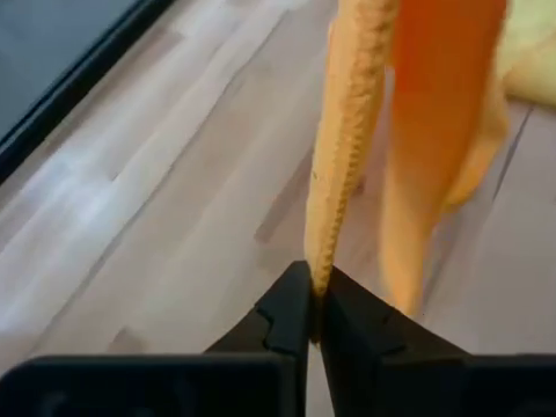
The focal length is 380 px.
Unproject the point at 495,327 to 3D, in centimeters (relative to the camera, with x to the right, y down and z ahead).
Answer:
(12.4, 6.8, 21.2)

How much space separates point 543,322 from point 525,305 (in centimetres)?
1.2

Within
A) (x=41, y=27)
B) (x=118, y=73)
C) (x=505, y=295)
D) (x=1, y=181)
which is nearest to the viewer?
(x=505, y=295)

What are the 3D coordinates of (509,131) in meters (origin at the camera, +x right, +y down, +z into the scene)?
(0.165, -0.055, 0.266)

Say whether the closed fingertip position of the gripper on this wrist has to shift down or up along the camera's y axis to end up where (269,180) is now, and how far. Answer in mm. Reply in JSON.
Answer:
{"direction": "up", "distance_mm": 41}

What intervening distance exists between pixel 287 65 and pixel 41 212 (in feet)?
0.801

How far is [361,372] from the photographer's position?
0.207 feet

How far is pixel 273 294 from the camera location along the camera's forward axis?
0.266ft

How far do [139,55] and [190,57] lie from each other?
0.058 meters

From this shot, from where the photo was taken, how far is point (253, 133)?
306mm

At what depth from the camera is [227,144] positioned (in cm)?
30.6

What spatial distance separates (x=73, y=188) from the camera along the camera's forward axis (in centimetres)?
31.3

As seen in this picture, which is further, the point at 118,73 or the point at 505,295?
the point at 118,73

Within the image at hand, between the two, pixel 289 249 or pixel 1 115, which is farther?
pixel 1 115

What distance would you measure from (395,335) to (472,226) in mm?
207

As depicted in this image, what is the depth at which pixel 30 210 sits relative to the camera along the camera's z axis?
310mm

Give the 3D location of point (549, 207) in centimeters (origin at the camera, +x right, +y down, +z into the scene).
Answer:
(17.4, 0.0, 23.8)

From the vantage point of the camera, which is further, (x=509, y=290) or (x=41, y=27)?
(x=41, y=27)

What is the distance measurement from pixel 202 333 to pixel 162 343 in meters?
0.027

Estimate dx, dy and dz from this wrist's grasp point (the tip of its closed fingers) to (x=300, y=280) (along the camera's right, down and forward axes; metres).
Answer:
(-0.005, -0.003, -0.020)

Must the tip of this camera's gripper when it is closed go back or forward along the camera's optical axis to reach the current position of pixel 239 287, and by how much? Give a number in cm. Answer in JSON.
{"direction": "forward", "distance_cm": 14.0}

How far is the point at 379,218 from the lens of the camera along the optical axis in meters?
0.252

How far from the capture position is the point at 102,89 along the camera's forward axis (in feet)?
1.189

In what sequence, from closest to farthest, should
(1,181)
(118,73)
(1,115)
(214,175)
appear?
1. (214,175)
2. (1,181)
3. (118,73)
4. (1,115)

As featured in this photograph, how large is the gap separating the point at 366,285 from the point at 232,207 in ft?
0.363

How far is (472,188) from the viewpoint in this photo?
0.247 meters

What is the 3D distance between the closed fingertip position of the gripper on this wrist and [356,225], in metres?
0.150
